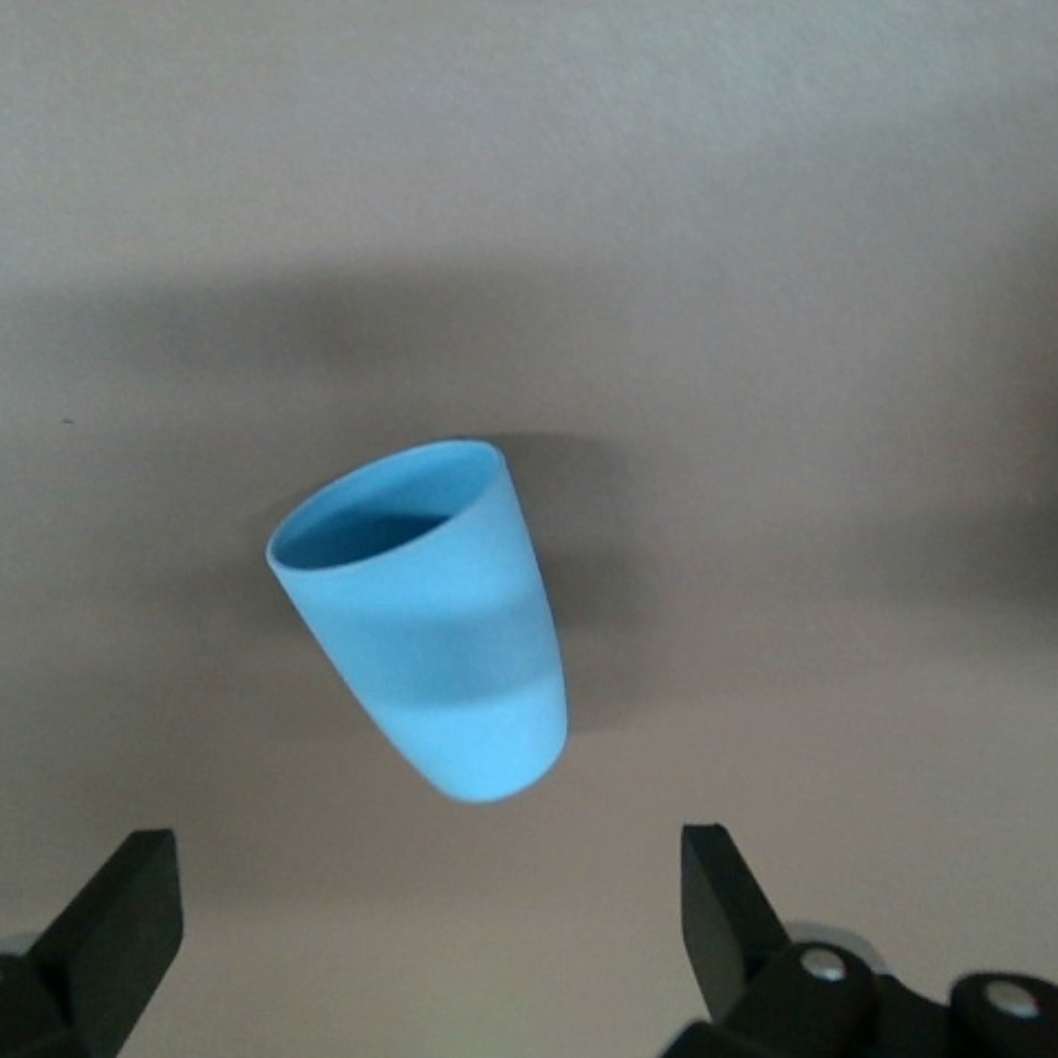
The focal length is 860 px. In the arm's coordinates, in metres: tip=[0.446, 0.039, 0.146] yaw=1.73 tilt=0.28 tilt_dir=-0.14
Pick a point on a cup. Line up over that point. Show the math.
Cup: pixel (406, 563)
Spot straight below the gripper: (472, 629)
Error right in the picture ~ -0.017 m
Error up in the picture ~ 0.023 m
Picture right, in the arm's axes = (cos(yaw), sin(yaw)) = (cos(1.73), sin(1.73)) = (-0.159, 0.987)
Picture up, in the arm's axes = (-sin(yaw), cos(yaw)) = (-0.987, -0.159)
Move = error right * picture right + error up * picture up = -0.017 * (-0.159, 0.987) + 0.023 * (-0.987, -0.159) = (-0.020, -0.020) m
New position = tip + move = (0.446, 0.039) + (-0.020, -0.020) = (0.426, 0.019) m
Distance to move = sqrt((-0.020)**2 + (-0.020)**2) = 0.028 m
Lined up already (within 0.02 m)? 0.028 >= 0.02, so no
